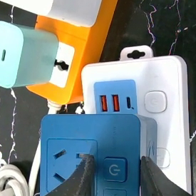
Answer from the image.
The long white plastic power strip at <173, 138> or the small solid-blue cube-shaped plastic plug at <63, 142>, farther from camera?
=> That's the long white plastic power strip.
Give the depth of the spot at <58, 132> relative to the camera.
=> 15.7 cm from the camera.
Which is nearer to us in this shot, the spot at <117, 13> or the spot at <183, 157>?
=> Should be the spot at <183, 157>.
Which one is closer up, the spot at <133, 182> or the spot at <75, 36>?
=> It's the spot at <133, 182>.
